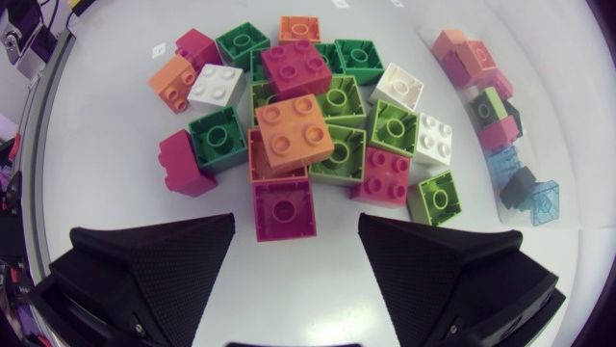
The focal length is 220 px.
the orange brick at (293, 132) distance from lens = 10.2 centimeters
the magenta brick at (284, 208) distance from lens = 11.8 centimeters
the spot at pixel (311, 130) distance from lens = 10.1 centimeters
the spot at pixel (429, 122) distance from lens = 13.5 centimeters
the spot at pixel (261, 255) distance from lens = 12.7 centimeters
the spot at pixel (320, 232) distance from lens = 13.3 centimeters
